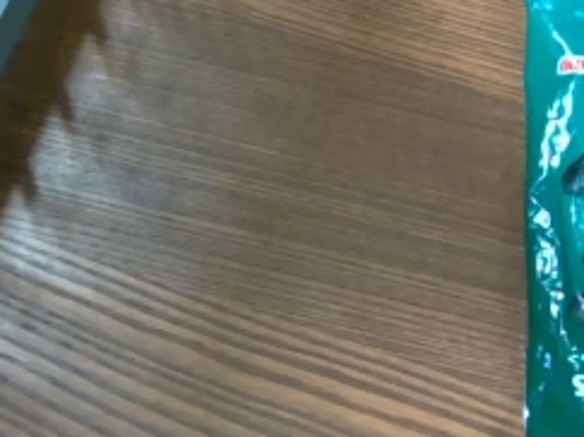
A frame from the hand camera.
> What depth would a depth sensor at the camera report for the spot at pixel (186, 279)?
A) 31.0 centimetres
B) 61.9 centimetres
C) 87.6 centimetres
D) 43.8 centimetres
A
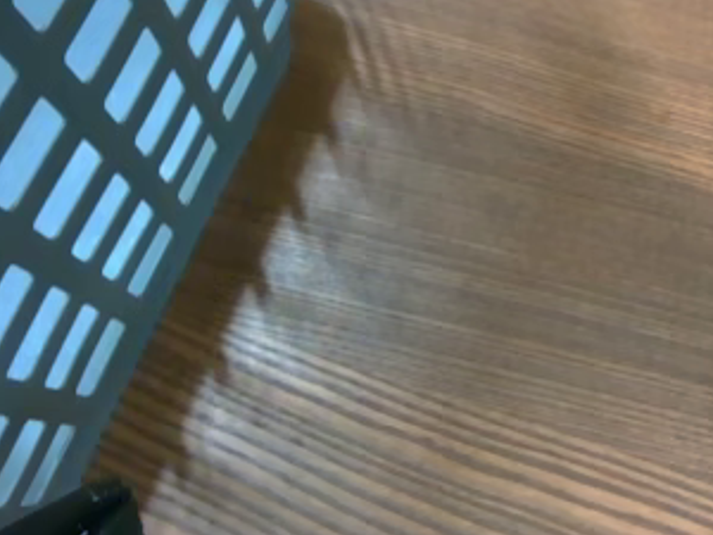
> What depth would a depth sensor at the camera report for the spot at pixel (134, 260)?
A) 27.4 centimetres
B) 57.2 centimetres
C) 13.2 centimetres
A
